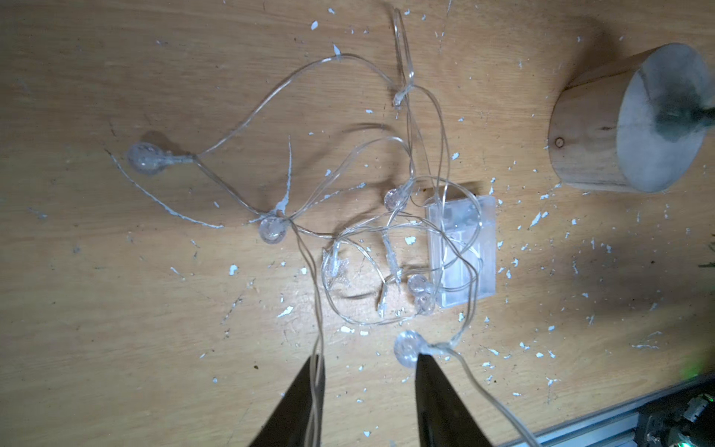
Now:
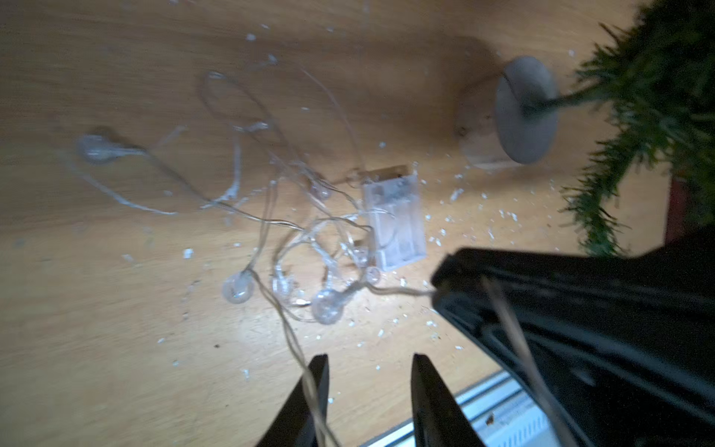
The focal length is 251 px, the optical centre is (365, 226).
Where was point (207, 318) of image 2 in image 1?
[248, 338]
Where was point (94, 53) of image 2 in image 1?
[149, 48]
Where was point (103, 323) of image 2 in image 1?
[149, 333]
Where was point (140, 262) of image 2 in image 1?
[186, 275]
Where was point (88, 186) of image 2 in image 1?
[139, 194]
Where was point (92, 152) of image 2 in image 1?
[143, 162]
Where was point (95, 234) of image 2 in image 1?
[144, 245]
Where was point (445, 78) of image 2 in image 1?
[545, 72]
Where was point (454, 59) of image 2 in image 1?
[561, 48]
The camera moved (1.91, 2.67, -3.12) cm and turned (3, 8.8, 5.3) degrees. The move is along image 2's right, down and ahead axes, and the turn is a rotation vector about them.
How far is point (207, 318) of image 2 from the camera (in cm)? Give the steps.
In image 1: (248, 338)
Lens distortion: small
Corrected for the turn = (248, 338) rotated by (-3, -8.8, -5.3) degrees = (206, 379)
Parallax in y = 379 - 318 = 61 px
Pixels from centre = 379 - 226 = 153 px
Depth = (focal length * move down - pixels from centre * move ahead) / parallax = (251 * 2.67 - 153 * (-3.12)) / 61 = (670.17 - (-477.36)) / 61 = 1147.53 / 61 = 18.8 cm
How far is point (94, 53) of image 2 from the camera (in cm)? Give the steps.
In image 1: (149, 48)
Lens distortion: small, but non-square pixels can throw off triangulation
Depth ≈ 15.1 cm
